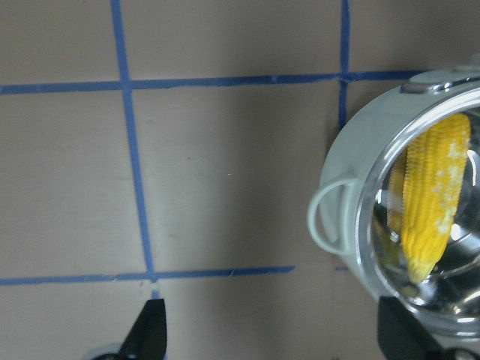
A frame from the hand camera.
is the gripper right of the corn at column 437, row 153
no
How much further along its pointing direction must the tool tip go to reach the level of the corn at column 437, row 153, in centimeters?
around 18.9 cm
